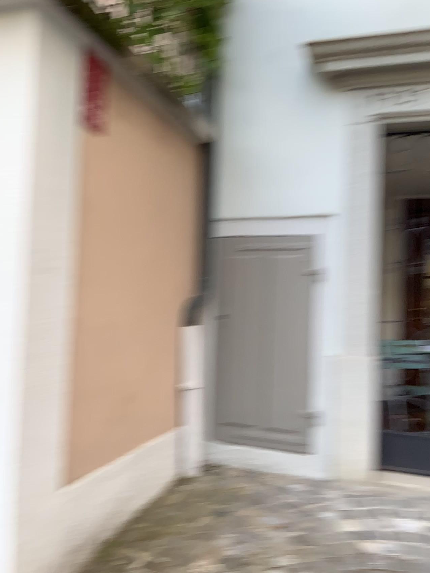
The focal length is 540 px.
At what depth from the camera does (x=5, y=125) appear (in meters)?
1.84

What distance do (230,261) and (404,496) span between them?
5.28 ft

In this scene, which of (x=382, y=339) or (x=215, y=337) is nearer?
(x=382, y=339)

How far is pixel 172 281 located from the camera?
8.95 feet

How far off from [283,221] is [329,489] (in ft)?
4.97

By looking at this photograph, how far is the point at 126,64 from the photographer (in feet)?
7.24

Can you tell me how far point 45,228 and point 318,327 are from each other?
6.03 feet

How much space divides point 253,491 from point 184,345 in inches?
33.0

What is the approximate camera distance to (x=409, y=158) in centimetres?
393

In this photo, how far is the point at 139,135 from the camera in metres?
2.35

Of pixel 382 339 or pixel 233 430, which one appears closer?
pixel 382 339

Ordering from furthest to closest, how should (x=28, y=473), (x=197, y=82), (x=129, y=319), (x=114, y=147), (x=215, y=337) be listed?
1. (x=215, y=337)
2. (x=197, y=82)
3. (x=129, y=319)
4. (x=114, y=147)
5. (x=28, y=473)

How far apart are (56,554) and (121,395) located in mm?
640

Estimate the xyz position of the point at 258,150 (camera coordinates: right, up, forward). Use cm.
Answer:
(27, 85, 334)

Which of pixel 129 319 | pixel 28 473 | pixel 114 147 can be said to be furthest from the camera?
pixel 129 319

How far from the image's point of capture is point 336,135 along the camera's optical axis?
123 inches

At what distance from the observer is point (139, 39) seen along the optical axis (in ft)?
6.89

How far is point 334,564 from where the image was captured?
7.06ft

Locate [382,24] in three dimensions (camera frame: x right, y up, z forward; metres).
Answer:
(0.95, 1.50, 3.06)

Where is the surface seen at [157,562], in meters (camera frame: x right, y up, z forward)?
(-0.23, -1.10, 2.17)

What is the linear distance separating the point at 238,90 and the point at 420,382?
2084 millimetres

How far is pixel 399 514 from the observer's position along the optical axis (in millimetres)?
2570

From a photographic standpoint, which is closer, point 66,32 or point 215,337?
point 66,32
